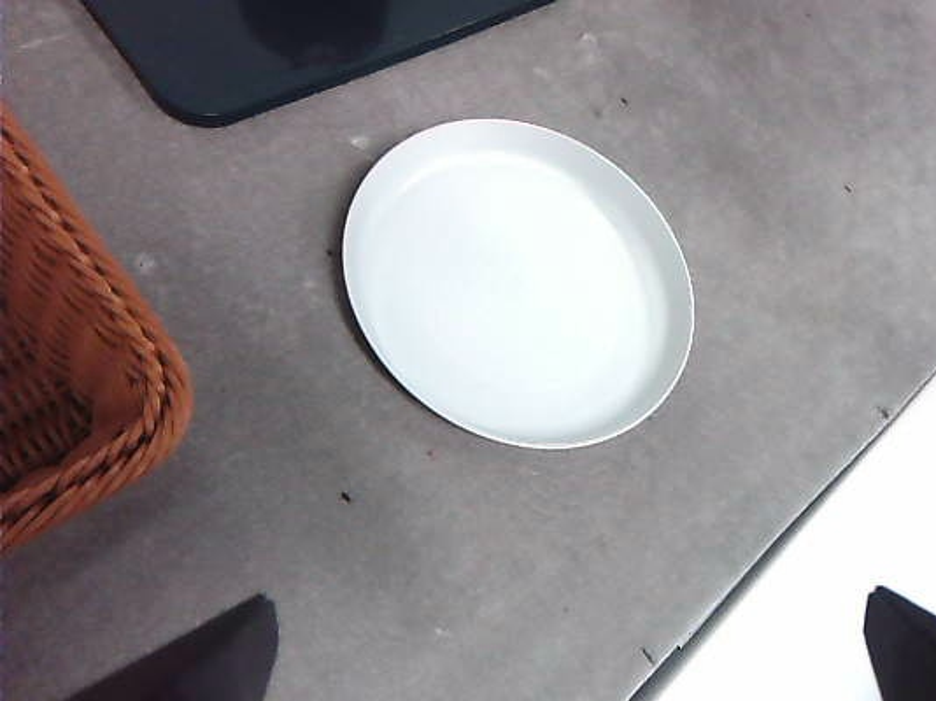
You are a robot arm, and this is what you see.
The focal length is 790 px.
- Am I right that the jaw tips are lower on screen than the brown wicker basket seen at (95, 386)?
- Yes.
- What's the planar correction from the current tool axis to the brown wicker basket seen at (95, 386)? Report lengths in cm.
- Move 18.5 centimetres left and 2.4 centimetres down.
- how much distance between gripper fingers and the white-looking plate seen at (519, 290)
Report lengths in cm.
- 31.7 centimetres away.
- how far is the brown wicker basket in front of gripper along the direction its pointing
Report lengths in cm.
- I'd say 18.8 centimetres.
